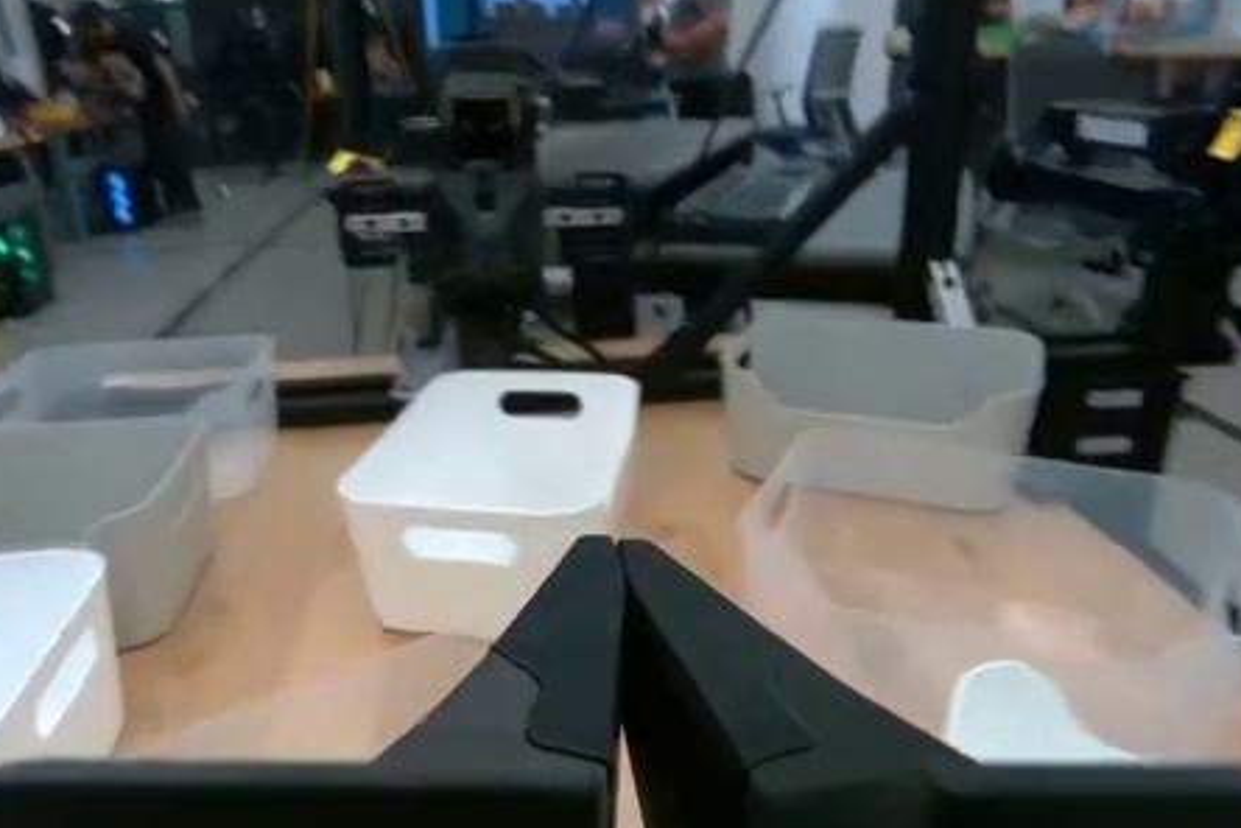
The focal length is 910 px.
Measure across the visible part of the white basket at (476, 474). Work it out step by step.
Physical span ≈ 13.5 cm
Edge pixels: (347, 506), (619, 506)
Apparent span = 619 - 347 = 272 px
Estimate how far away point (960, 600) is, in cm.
48.3
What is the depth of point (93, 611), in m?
0.39
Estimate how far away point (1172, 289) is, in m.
0.79
